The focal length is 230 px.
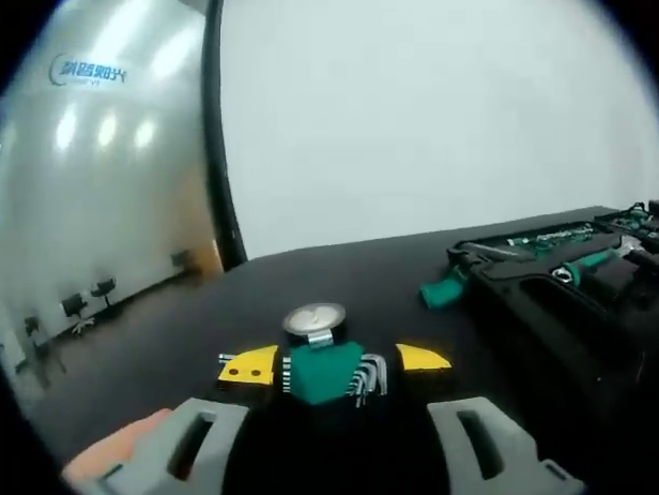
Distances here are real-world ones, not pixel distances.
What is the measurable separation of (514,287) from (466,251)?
0.095 metres

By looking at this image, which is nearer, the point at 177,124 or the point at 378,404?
the point at 378,404

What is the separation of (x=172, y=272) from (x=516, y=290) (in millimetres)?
576

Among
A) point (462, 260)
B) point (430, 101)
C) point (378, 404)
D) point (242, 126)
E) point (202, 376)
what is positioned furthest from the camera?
point (242, 126)

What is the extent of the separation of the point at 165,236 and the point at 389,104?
60.3cm

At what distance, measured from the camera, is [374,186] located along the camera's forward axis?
50.8 cm

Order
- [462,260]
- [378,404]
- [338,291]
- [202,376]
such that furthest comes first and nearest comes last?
1. [338,291]
2. [462,260]
3. [202,376]
4. [378,404]

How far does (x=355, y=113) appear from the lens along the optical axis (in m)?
0.473

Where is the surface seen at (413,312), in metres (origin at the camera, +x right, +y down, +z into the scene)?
(0.075, 0.058, 0.188)

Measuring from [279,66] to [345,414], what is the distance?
0.717 m

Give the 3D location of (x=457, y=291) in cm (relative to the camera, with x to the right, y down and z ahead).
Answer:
(11.7, 4.1, 18.2)

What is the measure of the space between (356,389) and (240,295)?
0.838 feet

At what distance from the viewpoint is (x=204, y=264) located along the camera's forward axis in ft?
1.763

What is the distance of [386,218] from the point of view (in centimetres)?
52.0

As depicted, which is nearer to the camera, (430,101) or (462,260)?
(462,260)

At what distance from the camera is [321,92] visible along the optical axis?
0.475 m

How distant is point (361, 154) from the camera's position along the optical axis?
0.496m

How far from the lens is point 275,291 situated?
0.303 metres

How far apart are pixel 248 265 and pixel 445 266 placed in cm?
43.4

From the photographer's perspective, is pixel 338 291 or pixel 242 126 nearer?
pixel 338 291

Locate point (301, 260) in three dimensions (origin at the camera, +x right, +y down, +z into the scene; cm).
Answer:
(-5.8, 2.7, 46.0)

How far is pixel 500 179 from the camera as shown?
0.426 metres

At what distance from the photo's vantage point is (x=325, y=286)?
0.292m
